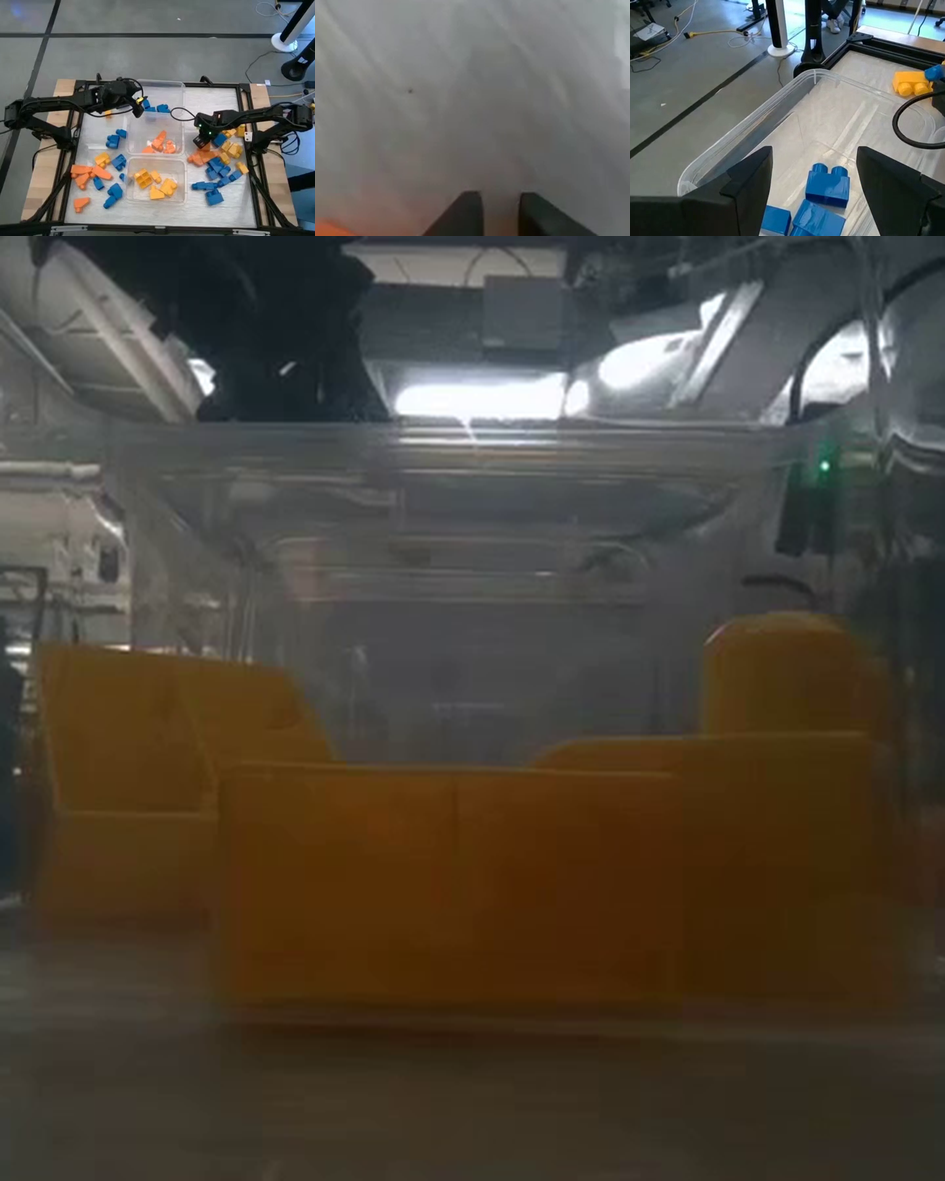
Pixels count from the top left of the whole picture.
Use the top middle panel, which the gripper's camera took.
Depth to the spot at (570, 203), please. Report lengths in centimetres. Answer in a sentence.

It's 11.1 centimetres away.

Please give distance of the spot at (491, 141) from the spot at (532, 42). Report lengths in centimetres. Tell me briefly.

2.7 centimetres or so.

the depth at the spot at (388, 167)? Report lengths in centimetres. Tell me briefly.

Roughly 11.9 centimetres from the viewpoint.

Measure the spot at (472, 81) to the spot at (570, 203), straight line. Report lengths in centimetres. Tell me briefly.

Around 4.0 centimetres.

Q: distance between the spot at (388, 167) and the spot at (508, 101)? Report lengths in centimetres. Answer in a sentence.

That's roughly 3.8 centimetres.

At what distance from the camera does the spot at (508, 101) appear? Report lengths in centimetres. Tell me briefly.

Close to 11.0 centimetres.

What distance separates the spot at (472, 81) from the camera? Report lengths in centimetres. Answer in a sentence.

That's 11.0 centimetres.

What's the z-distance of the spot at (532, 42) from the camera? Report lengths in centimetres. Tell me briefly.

Maybe 10.6 centimetres.

